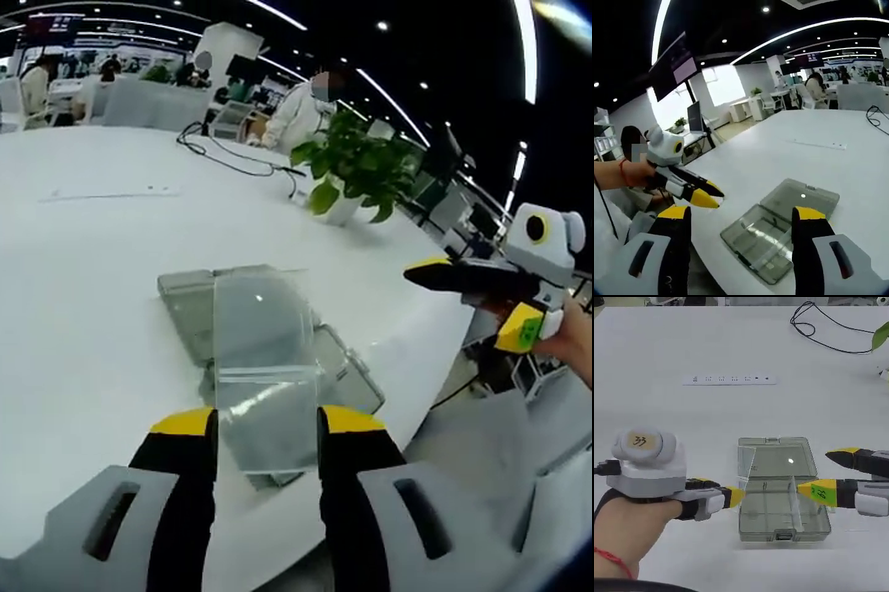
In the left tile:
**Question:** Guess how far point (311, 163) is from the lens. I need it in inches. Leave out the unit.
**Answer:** 23.9

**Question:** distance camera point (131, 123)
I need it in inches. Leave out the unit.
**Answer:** 27.2

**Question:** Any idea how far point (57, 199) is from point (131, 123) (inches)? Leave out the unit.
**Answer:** 27.7

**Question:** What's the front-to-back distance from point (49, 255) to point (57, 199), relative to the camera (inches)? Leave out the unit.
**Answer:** 2.5

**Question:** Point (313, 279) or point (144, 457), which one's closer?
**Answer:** point (144, 457)

